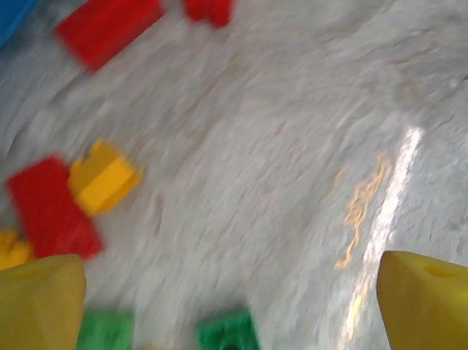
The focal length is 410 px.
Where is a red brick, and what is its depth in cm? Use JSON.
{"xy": [53, 206], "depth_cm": 22.8}
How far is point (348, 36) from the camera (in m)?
0.27
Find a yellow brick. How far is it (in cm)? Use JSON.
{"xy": [102, 177], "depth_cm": 21.9}
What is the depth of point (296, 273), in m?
0.24
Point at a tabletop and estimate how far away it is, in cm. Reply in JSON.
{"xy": [301, 113], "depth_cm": 26.0}
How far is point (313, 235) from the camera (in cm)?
24.6
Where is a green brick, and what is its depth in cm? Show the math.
Pixel: (230, 344)
Endpoints: (200, 348), (256, 338)
Apparent span = sqrt((256 - 200)**2 + (348 - 338)**2) = 57 px
Physical span ~ 3.0 cm
Depth = focal length * physical span / apparent span = 410 * 3.0 / 57 = 21.6 cm
